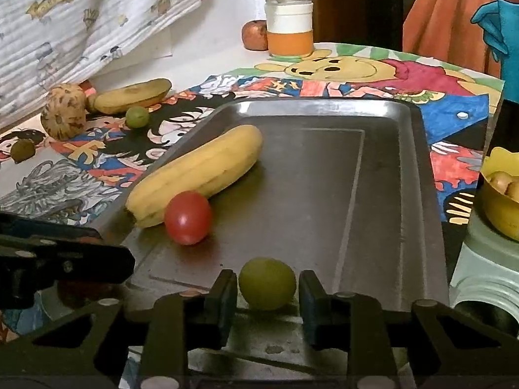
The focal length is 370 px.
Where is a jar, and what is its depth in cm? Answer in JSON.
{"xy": [290, 14], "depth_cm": 54.6}
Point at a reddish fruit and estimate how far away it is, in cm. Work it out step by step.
Location: (189, 212)
Opposite edges: (187, 191), (187, 245)
Size in the image = 245 − 191 = 54 px
True size ≈ 3.1 cm
Distance = focal length × true size / size in the image = 370 × 3.1 / 54 = 21.2 cm
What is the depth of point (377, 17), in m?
0.759
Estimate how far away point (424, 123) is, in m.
0.317
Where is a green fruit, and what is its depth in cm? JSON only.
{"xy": [265, 281], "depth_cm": 14.5}
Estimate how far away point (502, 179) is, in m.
0.555
